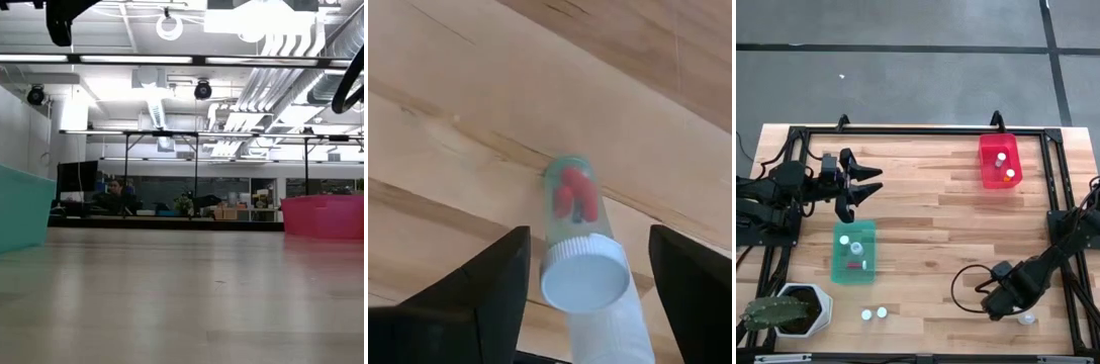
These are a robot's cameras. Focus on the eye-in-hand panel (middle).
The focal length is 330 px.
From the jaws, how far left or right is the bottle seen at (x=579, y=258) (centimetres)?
left 0.6 cm
